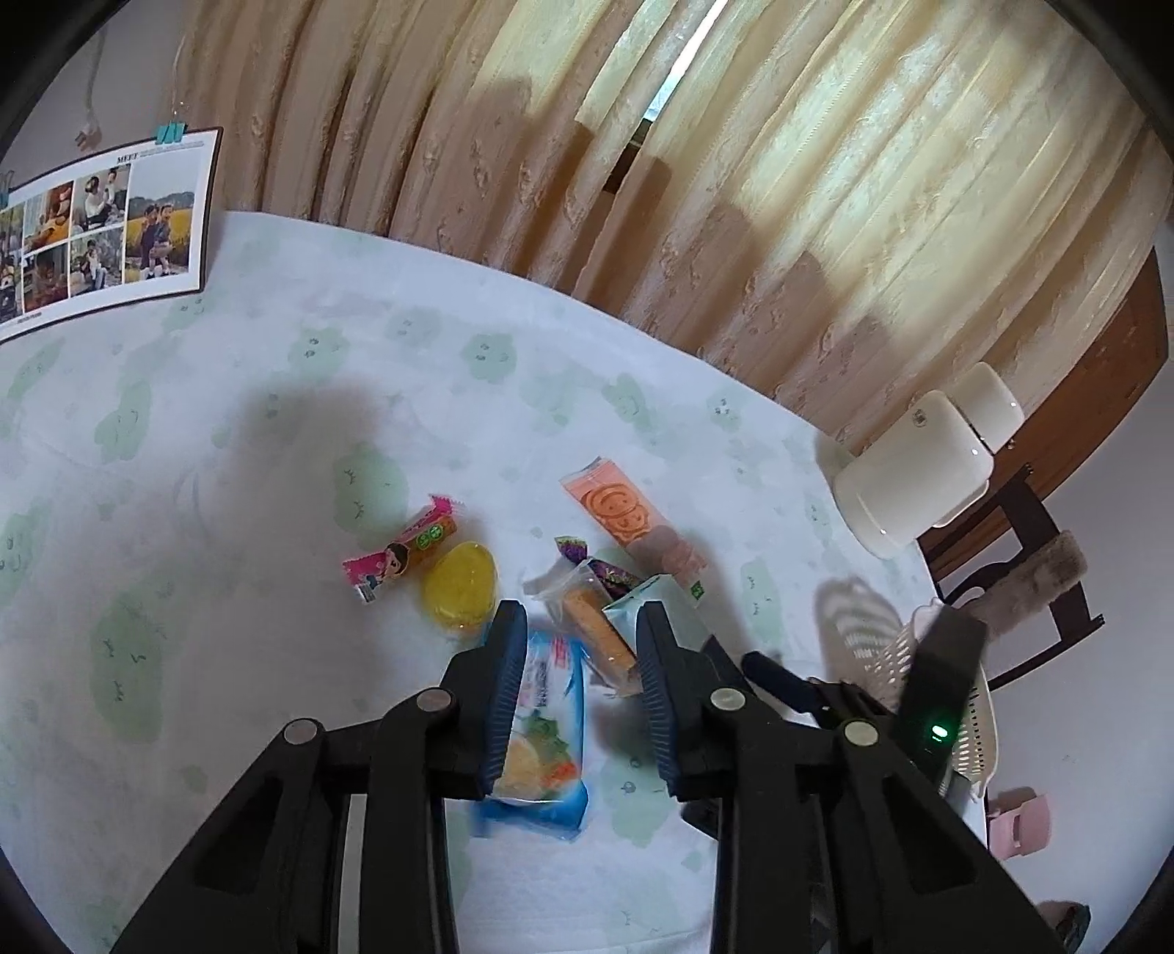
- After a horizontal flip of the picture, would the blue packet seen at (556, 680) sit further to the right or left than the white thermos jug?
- right
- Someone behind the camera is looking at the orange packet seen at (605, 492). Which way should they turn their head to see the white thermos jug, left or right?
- right
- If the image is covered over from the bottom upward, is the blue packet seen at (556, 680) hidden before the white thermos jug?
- yes
